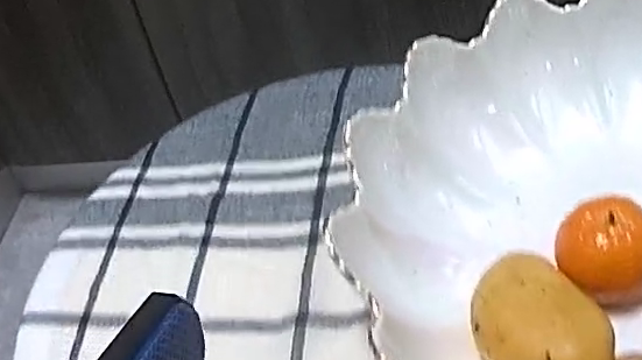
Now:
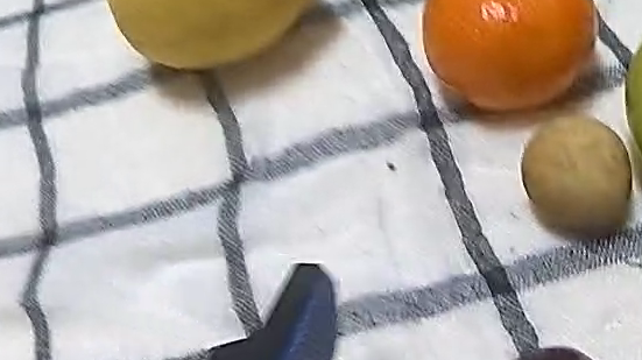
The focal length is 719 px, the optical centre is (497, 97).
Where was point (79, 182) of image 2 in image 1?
out of view
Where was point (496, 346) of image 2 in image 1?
out of view
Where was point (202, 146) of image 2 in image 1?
out of view
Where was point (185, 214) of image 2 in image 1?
out of view
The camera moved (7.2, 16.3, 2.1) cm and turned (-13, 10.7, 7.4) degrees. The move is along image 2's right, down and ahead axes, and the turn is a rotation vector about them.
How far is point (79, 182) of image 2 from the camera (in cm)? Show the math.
In image 1: out of view, so can't triangulate
Depth ≈ 18.6 cm
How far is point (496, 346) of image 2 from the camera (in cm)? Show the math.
In image 1: out of view, so can't triangulate
Depth ≈ 15.6 cm
